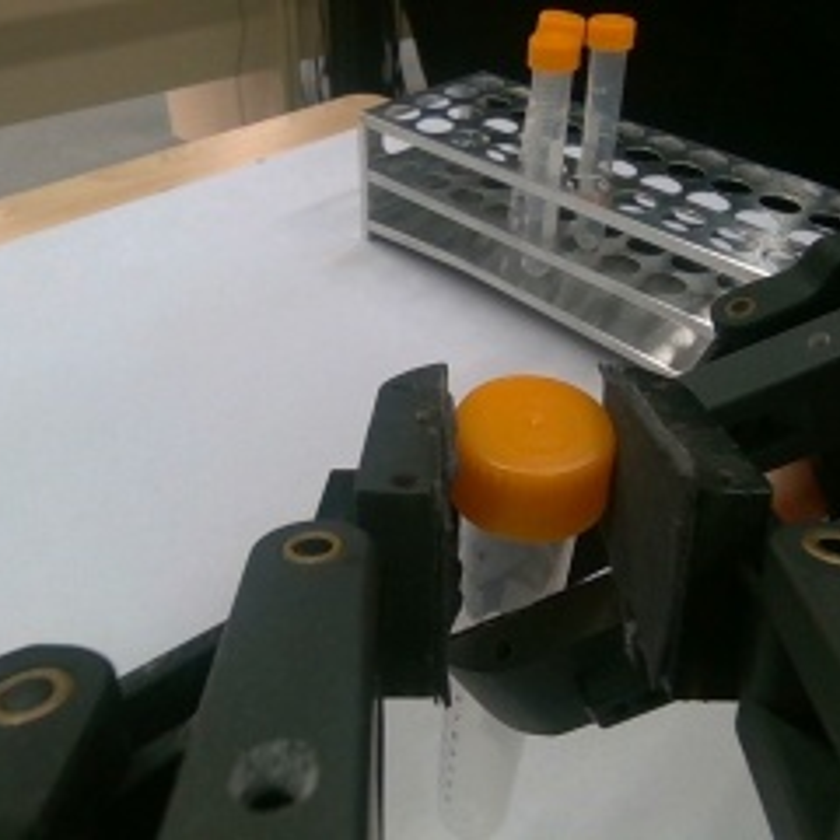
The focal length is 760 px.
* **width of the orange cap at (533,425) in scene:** 0.7in
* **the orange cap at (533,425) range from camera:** 3.8in
